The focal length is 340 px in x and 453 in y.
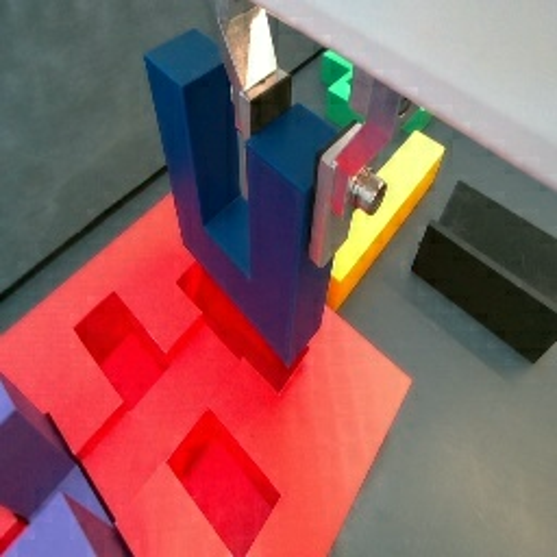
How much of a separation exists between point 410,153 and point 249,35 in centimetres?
29.4

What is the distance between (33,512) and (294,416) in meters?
0.16

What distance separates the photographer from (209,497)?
0.760ft

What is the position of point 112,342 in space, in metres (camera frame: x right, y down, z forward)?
(-0.131, 0.038, 0.278)

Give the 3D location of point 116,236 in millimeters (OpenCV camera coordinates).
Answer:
(-163, -35, 357)

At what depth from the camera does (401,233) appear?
365mm

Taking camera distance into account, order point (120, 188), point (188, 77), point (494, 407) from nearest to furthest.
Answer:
point (188, 77)
point (494, 407)
point (120, 188)

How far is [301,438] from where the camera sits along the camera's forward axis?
0.680 feet

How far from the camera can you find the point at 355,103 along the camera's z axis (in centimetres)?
10.3

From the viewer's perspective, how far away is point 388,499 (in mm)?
241

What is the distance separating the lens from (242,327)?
0.28 metres

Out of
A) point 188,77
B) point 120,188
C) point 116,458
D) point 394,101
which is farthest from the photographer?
point 120,188

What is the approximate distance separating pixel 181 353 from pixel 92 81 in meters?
0.26

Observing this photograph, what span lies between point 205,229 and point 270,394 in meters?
0.09

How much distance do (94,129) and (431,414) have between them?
0.38m

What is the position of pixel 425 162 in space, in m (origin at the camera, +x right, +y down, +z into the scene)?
(0.165, -0.096, 0.365)

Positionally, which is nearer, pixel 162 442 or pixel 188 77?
pixel 188 77

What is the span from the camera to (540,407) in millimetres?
275

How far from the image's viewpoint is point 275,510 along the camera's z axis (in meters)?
0.19

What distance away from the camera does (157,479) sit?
0.638 ft

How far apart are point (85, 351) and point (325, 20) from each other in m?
0.23

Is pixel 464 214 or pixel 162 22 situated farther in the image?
pixel 162 22

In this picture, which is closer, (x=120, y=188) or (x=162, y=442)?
(x=162, y=442)
